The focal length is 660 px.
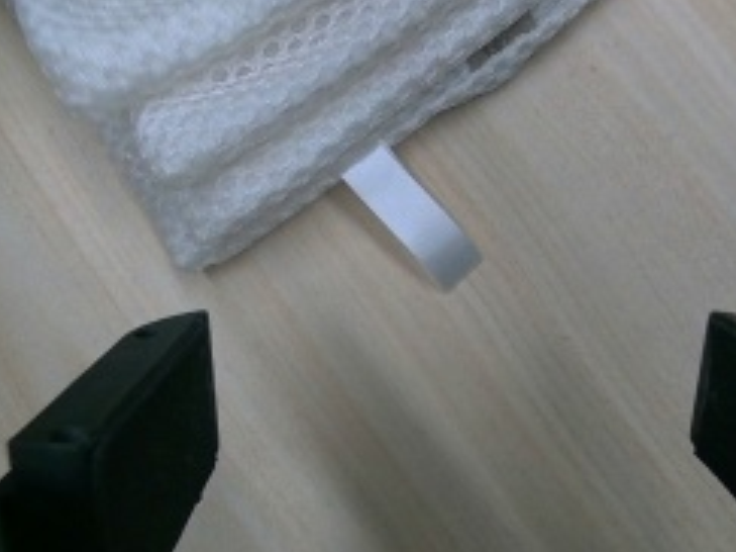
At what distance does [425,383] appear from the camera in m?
0.130

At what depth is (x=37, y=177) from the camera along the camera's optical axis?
144 millimetres

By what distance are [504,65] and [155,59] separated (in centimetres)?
6.5

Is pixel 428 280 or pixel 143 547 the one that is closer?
pixel 143 547

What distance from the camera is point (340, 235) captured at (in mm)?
135

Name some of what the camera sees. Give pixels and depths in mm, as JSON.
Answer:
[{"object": "small white tag", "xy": [410, 219], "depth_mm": 132}]

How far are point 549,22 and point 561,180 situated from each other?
3.1 cm

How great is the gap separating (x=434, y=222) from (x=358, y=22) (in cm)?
4.0

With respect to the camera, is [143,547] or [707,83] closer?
[143,547]

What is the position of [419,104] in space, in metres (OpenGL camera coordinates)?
(0.010, 0.033, -0.130)

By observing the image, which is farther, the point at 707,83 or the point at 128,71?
the point at 707,83

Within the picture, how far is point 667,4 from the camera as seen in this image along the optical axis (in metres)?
0.134

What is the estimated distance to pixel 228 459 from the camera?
0.133 m

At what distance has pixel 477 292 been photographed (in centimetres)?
13.1

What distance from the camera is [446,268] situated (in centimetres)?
13.2

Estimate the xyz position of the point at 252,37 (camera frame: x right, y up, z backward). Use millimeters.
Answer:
(-19, 40, -114)

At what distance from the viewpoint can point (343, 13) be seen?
0.379ft

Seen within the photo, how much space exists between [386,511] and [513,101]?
0.086 m
